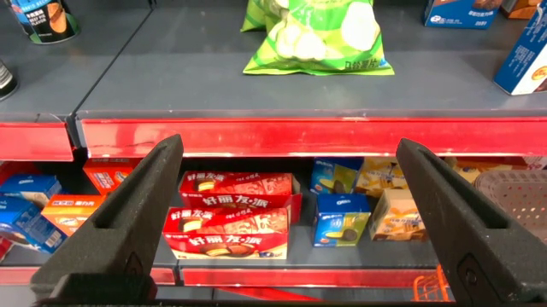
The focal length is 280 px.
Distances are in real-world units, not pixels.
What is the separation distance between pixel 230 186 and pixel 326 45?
320mm

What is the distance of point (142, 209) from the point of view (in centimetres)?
8.2

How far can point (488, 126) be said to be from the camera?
30.5 cm

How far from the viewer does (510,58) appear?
1.028 ft

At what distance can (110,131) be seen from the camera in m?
0.280

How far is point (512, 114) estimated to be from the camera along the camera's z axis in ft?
1.003

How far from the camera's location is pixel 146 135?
0.283 m

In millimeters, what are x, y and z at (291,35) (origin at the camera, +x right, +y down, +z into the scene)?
(19, -125, 298)

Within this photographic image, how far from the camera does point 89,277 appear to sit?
0.061 m

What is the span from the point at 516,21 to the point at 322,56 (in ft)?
1.349

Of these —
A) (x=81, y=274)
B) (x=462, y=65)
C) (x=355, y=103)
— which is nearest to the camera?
(x=81, y=274)

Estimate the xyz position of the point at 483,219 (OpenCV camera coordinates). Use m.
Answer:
(0.063, 0.020, 0.084)

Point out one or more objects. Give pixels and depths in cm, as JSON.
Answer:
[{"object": "green chip bag", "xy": [316, 34], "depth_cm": 29.6}]

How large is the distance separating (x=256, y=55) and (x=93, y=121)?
0.184 metres

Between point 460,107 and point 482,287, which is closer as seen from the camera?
point 482,287

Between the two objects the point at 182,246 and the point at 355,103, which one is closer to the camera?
the point at 355,103

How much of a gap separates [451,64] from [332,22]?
19.4 centimetres

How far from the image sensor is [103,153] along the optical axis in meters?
0.287
